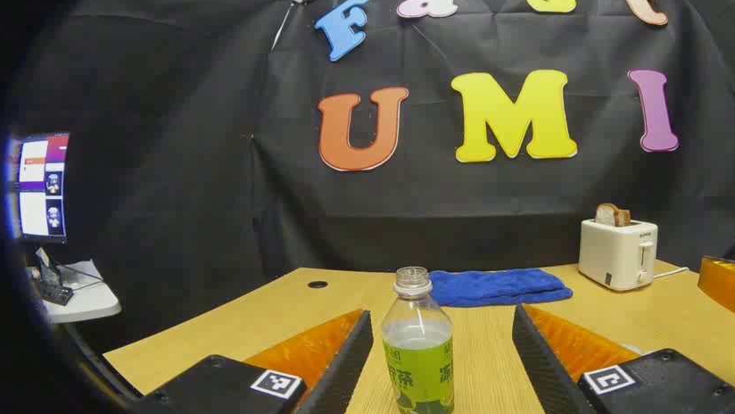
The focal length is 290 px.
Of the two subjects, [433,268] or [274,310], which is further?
[433,268]

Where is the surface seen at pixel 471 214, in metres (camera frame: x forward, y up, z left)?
(0.705, -0.024, -0.269)

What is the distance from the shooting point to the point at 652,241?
13.63 inches

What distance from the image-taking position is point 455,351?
345 millimetres

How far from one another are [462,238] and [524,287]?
10.18 inches

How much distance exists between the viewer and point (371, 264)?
81.8cm

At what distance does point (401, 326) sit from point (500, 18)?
978 mm

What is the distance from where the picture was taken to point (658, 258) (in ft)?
1.562

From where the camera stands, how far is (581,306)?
14.75 inches

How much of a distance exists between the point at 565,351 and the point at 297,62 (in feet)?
3.806

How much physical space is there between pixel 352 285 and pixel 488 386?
0.481 meters

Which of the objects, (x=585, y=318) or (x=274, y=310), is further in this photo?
(x=274, y=310)

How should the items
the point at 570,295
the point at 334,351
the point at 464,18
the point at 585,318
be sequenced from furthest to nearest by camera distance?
the point at 464,18
the point at 570,295
the point at 585,318
the point at 334,351

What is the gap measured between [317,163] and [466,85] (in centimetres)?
51.6

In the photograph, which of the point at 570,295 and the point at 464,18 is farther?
the point at 464,18

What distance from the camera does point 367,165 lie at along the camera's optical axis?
0.816 meters

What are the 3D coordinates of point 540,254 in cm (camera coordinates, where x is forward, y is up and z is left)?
(65.0, -15.4, -45.6)

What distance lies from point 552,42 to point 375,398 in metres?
1.036

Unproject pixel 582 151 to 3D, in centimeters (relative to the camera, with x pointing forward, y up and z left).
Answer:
(58.5, 17.0, -56.1)

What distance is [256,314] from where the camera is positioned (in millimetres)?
510

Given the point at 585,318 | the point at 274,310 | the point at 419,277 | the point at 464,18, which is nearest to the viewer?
the point at 419,277

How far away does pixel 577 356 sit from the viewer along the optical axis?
0.076 meters

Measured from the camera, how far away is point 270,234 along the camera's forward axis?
0.933m
